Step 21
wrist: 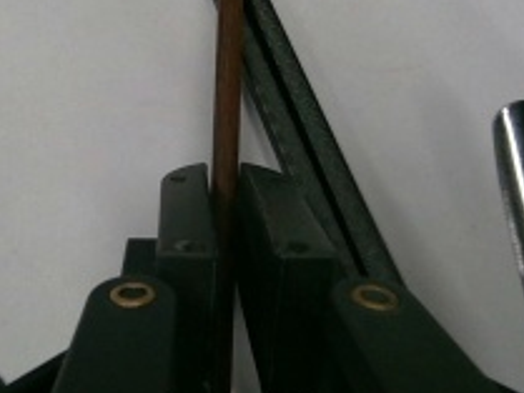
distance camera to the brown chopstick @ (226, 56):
12.2 cm
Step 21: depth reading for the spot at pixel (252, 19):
12.7 cm
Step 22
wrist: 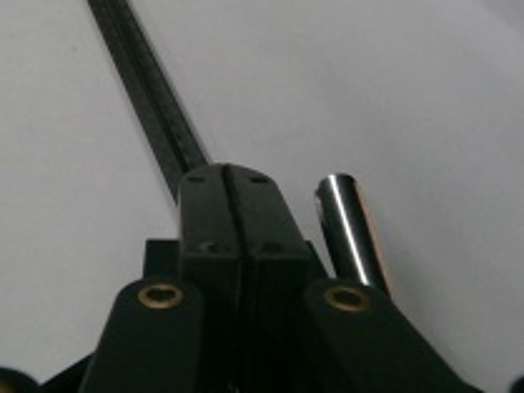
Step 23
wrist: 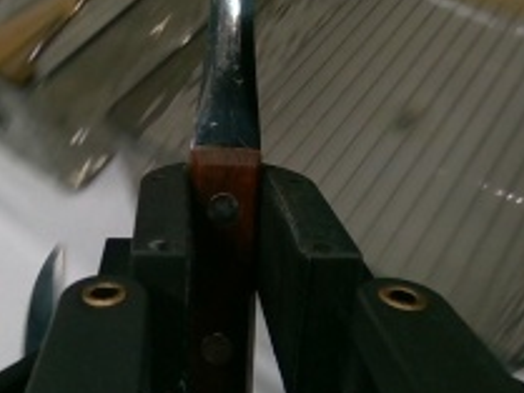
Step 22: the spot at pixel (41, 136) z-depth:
15.0 cm
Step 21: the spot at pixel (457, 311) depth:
11.2 cm
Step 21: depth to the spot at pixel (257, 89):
12.2 cm
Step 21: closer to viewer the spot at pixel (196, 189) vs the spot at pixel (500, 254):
the spot at pixel (196, 189)
